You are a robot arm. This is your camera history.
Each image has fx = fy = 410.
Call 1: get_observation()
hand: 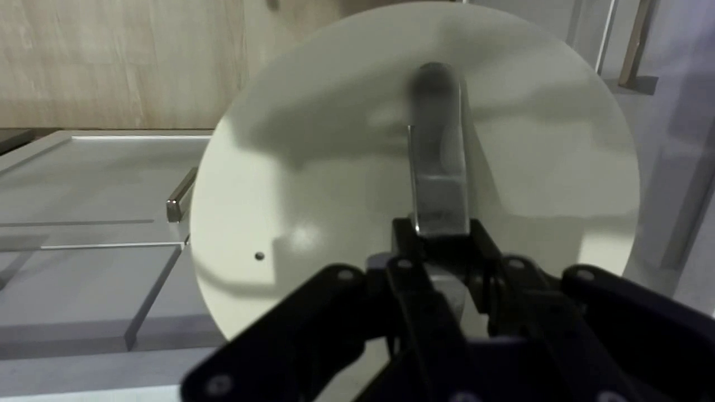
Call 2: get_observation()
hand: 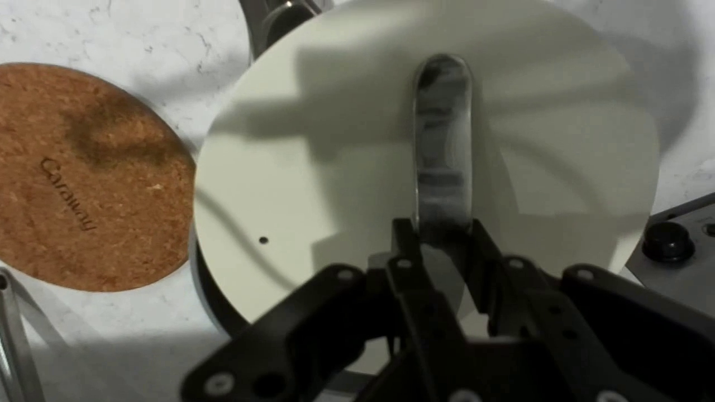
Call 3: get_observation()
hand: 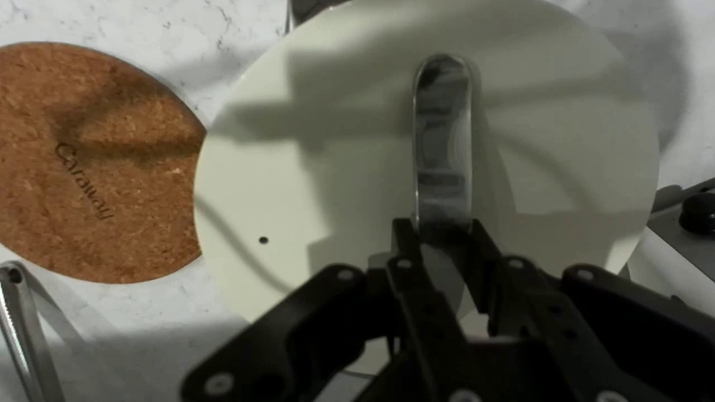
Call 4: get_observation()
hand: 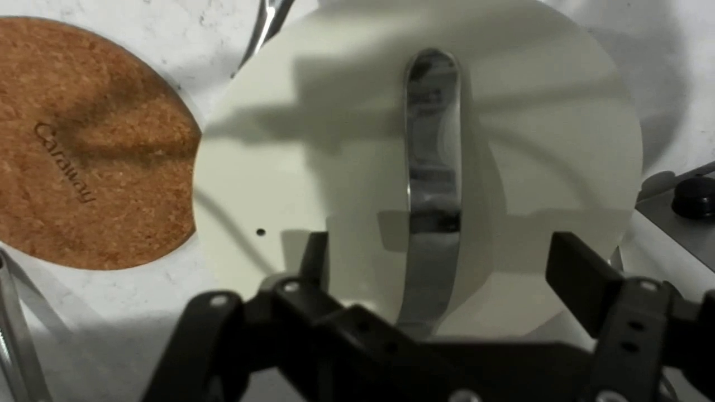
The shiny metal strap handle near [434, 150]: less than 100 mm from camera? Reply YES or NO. NO.
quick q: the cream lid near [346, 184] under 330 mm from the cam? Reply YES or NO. YES.
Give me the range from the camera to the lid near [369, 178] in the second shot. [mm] 167 mm.
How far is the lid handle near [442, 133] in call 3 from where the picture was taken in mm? 150 mm.
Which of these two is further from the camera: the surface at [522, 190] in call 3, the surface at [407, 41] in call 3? The surface at [522, 190] in call 3.
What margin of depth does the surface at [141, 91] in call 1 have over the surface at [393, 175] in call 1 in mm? 940 mm.
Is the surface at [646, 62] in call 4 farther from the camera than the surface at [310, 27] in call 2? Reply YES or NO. YES.
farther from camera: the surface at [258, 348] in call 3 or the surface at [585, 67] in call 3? The surface at [585, 67] in call 3.
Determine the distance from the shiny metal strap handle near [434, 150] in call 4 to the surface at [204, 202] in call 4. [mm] 102 mm.
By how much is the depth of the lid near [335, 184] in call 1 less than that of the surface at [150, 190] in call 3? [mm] 111 mm.
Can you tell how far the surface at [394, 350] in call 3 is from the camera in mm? 112 mm.
